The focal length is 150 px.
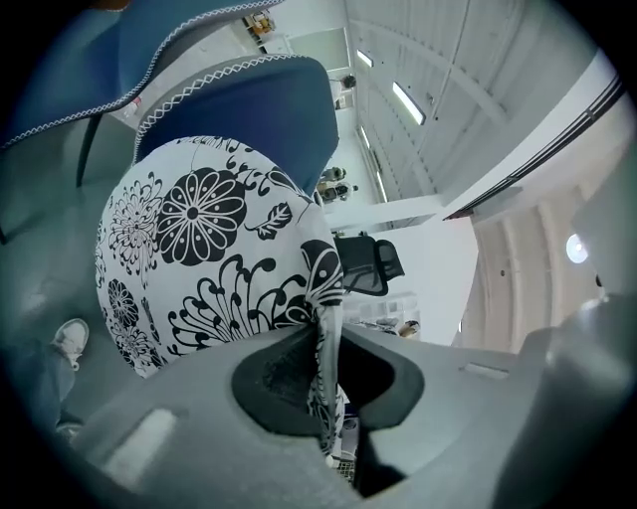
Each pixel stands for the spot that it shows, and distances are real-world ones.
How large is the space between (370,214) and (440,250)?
6.008 ft

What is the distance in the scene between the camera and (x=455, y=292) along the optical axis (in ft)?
7.825

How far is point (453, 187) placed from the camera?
1.503 m

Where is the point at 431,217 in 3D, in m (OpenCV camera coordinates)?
(1.939, -0.604, 2.240)

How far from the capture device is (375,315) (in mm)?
2479

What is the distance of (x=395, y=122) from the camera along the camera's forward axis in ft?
8.963

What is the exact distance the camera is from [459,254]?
2.462m

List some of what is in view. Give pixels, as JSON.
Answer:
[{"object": "fabric", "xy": [208, 238]}]

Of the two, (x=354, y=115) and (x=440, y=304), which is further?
(x=354, y=115)

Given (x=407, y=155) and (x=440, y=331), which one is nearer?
(x=440, y=331)

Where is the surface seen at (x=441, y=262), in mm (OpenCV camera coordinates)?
(2412, 221, 2518)

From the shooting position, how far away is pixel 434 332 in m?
2.347

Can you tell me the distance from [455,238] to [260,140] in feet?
12.239

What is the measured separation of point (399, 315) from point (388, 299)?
14.47 inches

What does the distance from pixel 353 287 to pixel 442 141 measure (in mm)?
2638

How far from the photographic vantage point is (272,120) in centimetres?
18.7

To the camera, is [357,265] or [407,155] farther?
[407,155]

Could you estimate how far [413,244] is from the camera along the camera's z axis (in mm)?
2675
